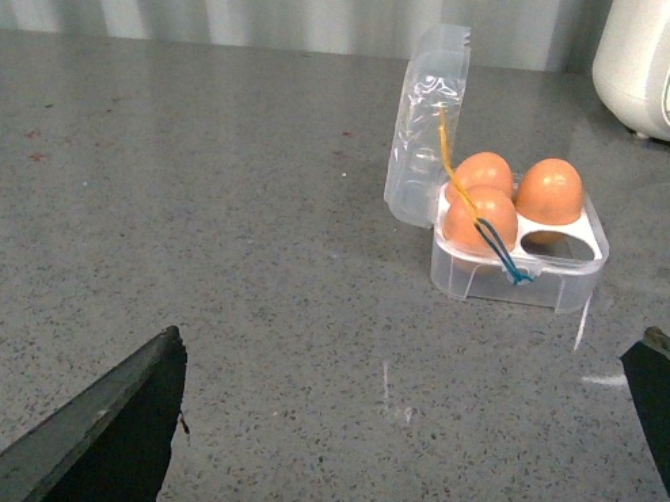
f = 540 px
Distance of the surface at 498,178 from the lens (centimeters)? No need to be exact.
33 centimeters from the camera.
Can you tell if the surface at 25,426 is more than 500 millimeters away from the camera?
No.
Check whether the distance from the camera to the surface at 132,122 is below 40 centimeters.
No.
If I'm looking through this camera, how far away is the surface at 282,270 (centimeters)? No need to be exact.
Roughly 34 centimeters from the viewpoint.
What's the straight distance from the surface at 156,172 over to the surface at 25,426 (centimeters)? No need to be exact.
24 centimeters or so.
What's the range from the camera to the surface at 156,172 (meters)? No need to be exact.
0.44 meters or so.
